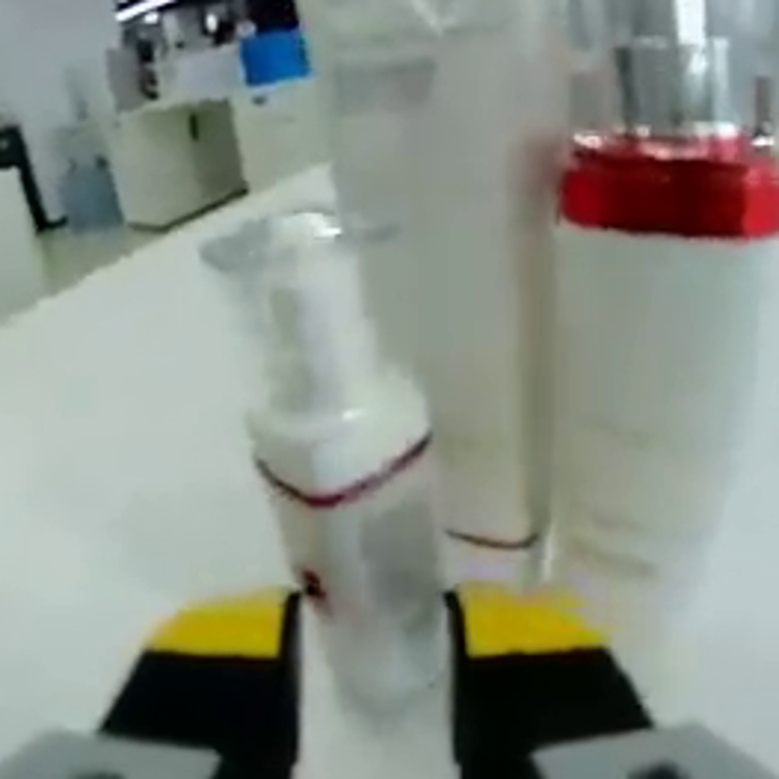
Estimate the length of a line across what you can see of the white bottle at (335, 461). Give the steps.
Physical size ≈ 2.6 cm
Edges: (266, 479), (427, 438)
Size in the image = sqrt((427 - 266)^2 + (479 - 438)^2) = 166 px
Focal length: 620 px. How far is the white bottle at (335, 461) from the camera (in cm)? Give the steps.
Depth = focal length * physical size / size in the image = 620 * 2.6 / 166 = 9.7 cm
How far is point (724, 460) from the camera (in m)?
0.091
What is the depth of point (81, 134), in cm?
369.1
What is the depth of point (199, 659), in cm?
7.9
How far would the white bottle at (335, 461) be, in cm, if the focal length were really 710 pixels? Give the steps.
Depth = focal length * physical size / size in the image = 710 * 2.6 / 166 = 11.1 cm
